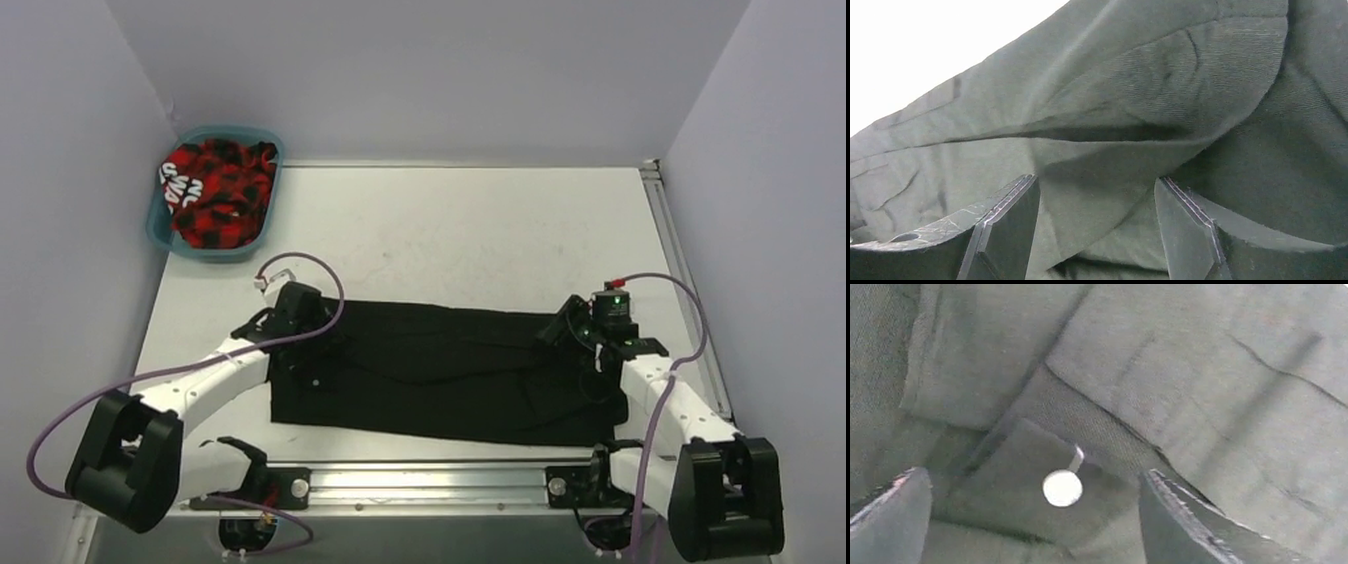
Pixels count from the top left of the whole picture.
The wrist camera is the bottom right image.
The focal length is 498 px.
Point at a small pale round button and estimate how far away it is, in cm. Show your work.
Location: (1062, 489)
Endpoints: (1046, 496), (1080, 479)
Size in pixels = sqrt((1080 - 1046)^2 + (496 - 479)^2) = 38 px
True size: about 1.3 cm
Depth = focal length * true size / size in pixels = 498 * 1.3 / 38 = 17.0 cm
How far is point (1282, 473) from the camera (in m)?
0.208
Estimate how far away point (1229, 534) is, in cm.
9.3
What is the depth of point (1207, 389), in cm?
18.3
